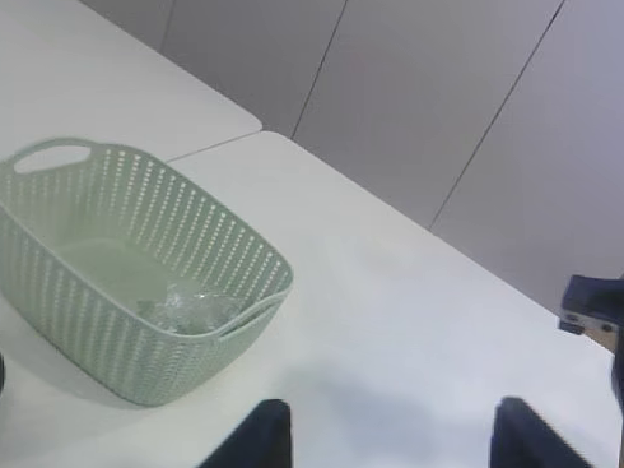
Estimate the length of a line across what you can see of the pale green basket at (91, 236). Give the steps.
True size ≈ 17.3 cm
Opposite edges: (51, 342), (184, 177)
Size in pixels = √((184 − 51)² + (342 − 177)²) = 212 px
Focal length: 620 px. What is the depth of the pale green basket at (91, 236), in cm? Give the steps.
Distance from the camera = focal length × true size / size in pixels = 620 × 17.3 / 212 = 50.6 cm
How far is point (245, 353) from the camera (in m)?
0.541
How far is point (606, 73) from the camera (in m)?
1.198
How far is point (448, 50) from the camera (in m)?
1.281
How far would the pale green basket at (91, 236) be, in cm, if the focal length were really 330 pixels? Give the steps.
Distance from the camera = focal length × true size / size in pixels = 330 × 17.3 / 212 = 26.9 cm
